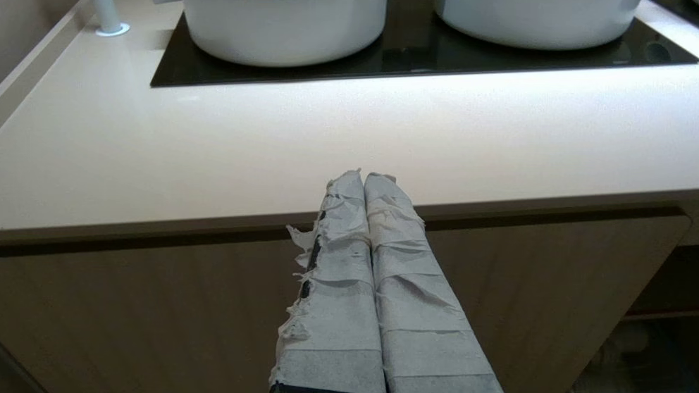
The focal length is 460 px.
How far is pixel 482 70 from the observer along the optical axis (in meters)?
0.712

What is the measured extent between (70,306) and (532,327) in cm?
60.1

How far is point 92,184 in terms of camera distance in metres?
0.492

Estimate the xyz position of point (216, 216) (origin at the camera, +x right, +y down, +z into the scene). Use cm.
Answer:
(-13.4, 2.0, 45.7)

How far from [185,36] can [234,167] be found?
15.87 inches

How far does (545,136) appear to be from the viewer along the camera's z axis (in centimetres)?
57.8

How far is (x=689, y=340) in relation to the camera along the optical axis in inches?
42.23

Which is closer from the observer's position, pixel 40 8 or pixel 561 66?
pixel 561 66

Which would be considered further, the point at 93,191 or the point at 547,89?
the point at 547,89

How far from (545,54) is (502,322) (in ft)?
1.397

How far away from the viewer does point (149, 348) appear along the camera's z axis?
0.593m

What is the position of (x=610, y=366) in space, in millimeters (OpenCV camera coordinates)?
(603, 395, 1078)

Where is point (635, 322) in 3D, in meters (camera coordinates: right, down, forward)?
(0.699, 0.311, 1.151)

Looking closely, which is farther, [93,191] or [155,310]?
[155,310]

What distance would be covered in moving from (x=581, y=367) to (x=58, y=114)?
87.2cm

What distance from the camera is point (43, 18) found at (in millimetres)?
821

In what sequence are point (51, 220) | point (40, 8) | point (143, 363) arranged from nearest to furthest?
point (51, 220), point (143, 363), point (40, 8)

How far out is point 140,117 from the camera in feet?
1.969

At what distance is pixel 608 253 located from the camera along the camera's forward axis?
0.556 meters

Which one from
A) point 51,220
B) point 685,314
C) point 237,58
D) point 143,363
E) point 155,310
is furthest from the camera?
point 685,314

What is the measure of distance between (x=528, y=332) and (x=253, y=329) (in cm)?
38.4

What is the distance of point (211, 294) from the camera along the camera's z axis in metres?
0.527

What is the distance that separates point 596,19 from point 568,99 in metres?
0.160
